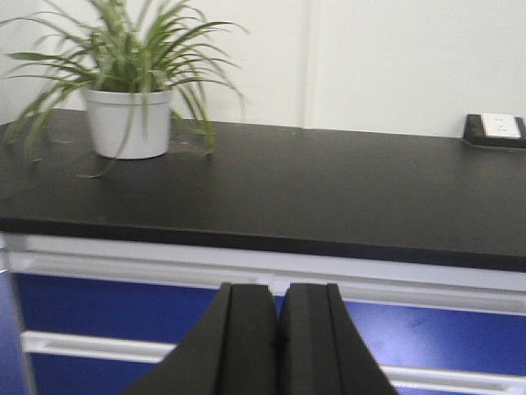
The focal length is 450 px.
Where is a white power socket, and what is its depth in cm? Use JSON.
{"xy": [499, 126], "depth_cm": 118.4}
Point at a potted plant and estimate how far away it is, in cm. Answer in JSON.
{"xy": [126, 63], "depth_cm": 81.4}
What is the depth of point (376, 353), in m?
0.672
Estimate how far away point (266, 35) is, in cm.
117.7
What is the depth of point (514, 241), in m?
0.620
